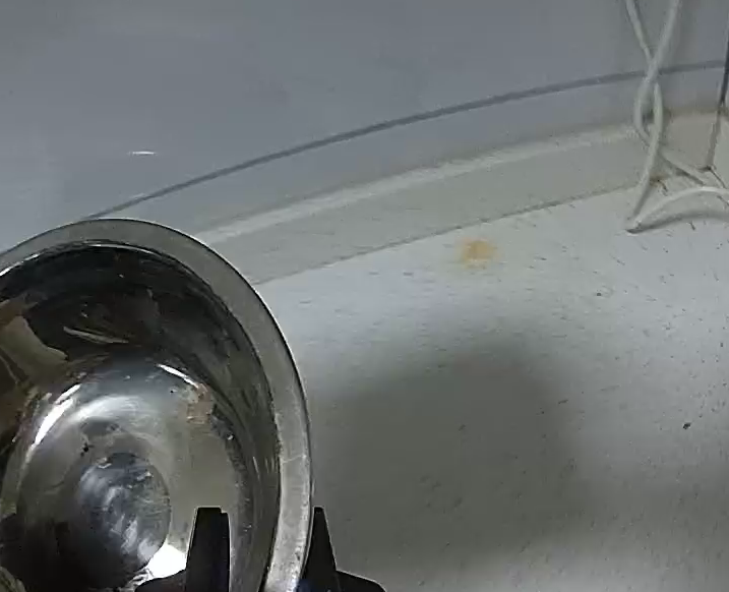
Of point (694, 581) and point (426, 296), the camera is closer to point (694, 581).
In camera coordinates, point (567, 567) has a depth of 11 inches.
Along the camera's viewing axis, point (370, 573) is 11 inches out.
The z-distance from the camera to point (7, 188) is 13 inches.
